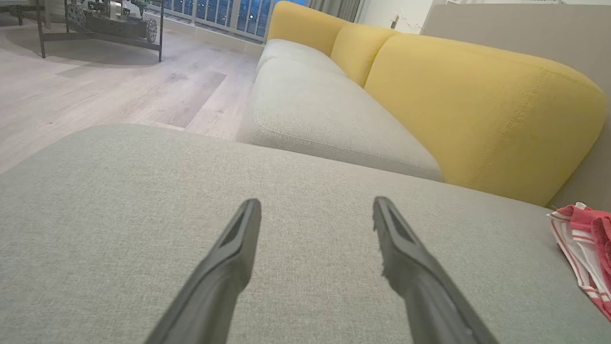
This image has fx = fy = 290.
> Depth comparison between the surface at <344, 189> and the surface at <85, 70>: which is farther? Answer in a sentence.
Of the surface at <344, 189> and the surface at <85, 70>, the one farther from the camera is the surface at <85, 70>.
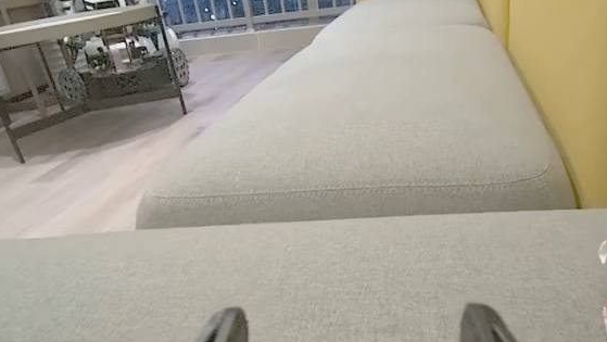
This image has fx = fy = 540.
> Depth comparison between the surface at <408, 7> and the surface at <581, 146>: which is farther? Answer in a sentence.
Of the surface at <408, 7> and the surface at <581, 146>, the one farther from the camera is the surface at <408, 7>.
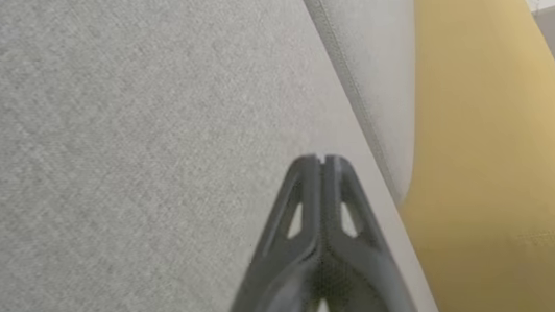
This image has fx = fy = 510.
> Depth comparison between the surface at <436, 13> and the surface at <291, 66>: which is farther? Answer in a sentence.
Of the surface at <436, 13> and the surface at <291, 66>, the one farther from the camera is the surface at <436, 13>.
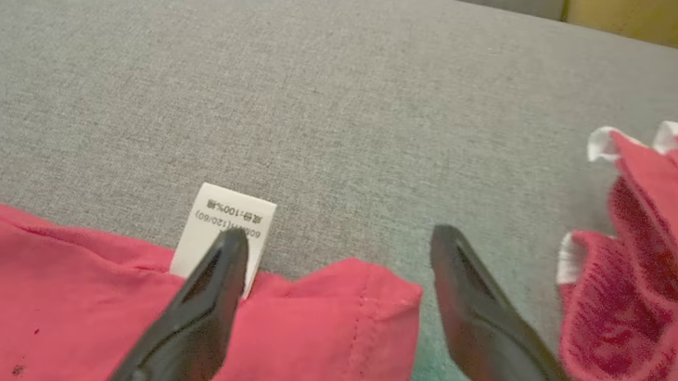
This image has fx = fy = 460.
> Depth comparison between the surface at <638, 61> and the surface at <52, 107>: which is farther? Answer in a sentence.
Of the surface at <638, 61> and the surface at <52, 107>, the one farther from the camera is the surface at <638, 61>.
